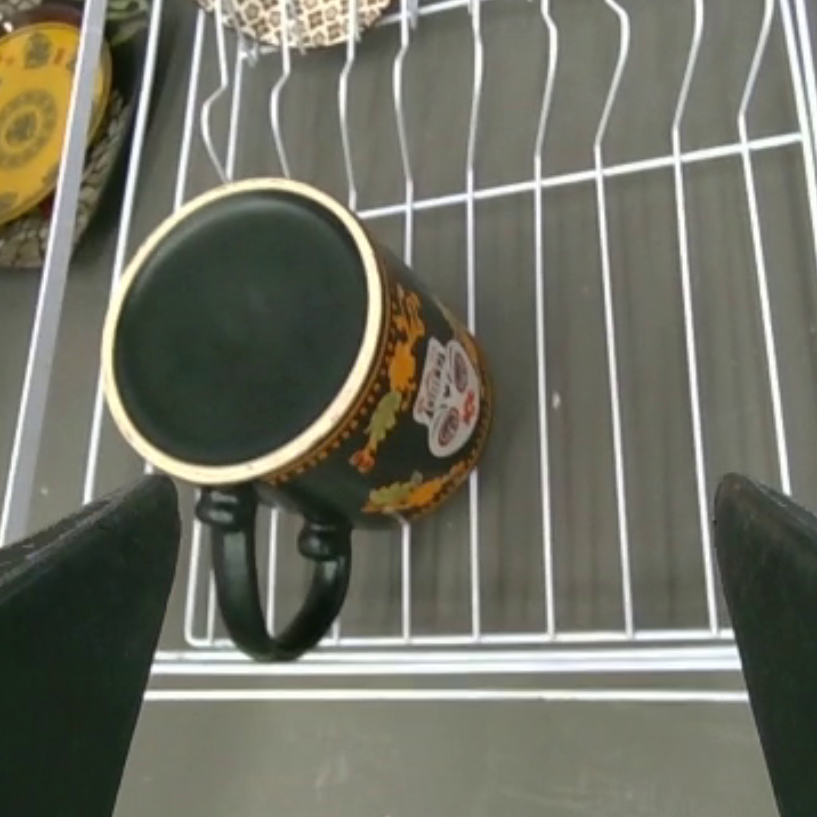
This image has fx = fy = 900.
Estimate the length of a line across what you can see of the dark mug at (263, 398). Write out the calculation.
Physical size ≈ 13.2 cm
Edge pixels: (131, 266), (389, 524)
Size in pixels = √((389 - 131)² + (524 - 266)²) = 365 px
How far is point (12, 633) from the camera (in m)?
0.093
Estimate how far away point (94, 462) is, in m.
0.457
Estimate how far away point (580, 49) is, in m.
0.426
